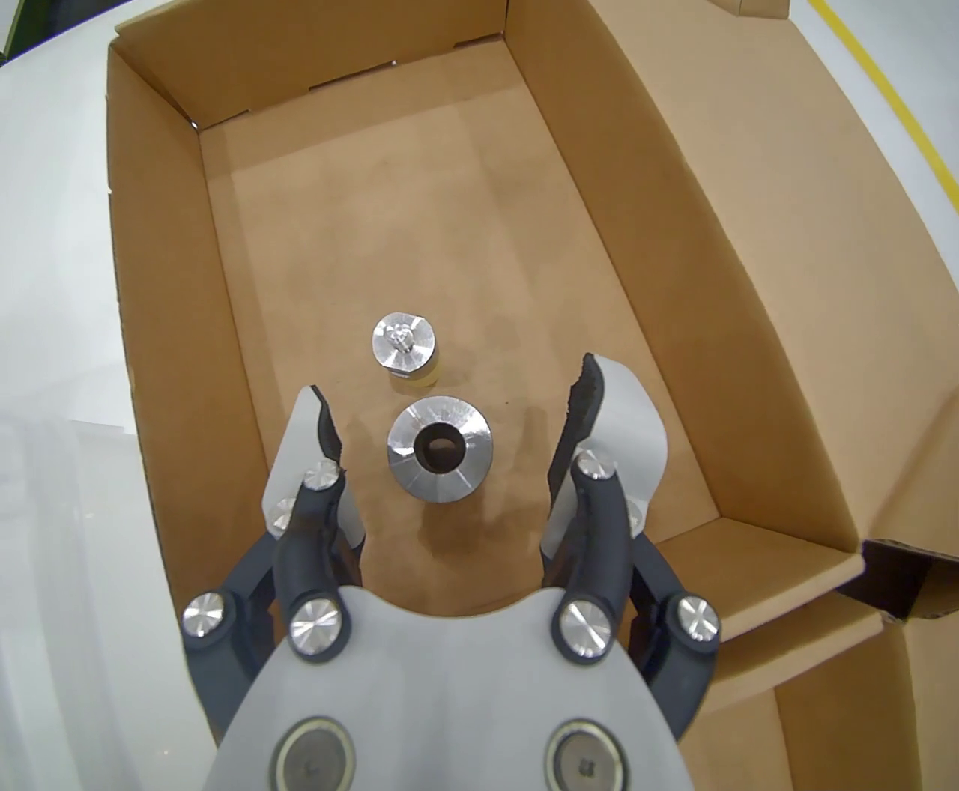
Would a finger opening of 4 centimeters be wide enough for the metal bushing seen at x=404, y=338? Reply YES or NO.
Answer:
YES
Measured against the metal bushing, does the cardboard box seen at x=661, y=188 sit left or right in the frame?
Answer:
right
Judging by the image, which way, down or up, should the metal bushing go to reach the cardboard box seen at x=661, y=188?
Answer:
up
